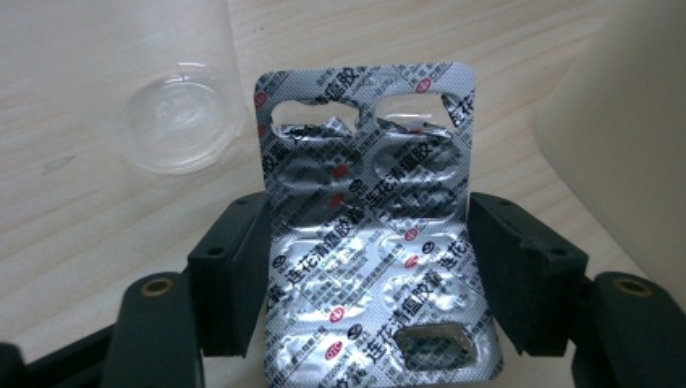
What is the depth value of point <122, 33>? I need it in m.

0.153 m

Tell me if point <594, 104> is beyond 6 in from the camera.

no

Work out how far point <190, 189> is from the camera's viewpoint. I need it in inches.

4.8 in

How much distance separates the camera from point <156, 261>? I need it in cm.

11.0 cm

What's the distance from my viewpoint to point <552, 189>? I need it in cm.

12.8 cm

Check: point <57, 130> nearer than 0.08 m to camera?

no

